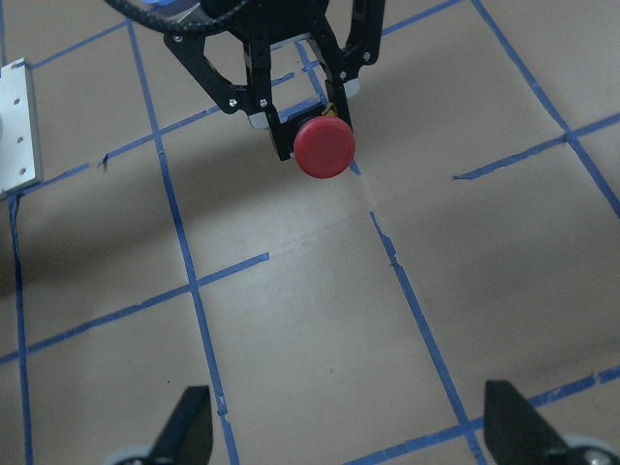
How much farther into the scene does point 96,426 lie than point 313,139? Give it in inches. Answer in a sentence.
=> My estimate is 8.2 inches.
How far does point 498,178 lie from the point of view of this shot? Give it in inches. Tell me briefly.
=> About 20.5 inches from the camera.
How far are point 425,423 and point 96,426 from each other? Give it in inches. Tell me briefly.
=> Approximately 14.9 inches.
Say the depth of point 425,423. Give it in inches. Tell me briefly.
=> 17.9 inches or so.
distance camera point 245,387
Give it in inches. Answer in a sentence.
=> The depth is 20.0 inches.
Point 542,309: more than 40 inches from the lens or not? True or false?
=> false
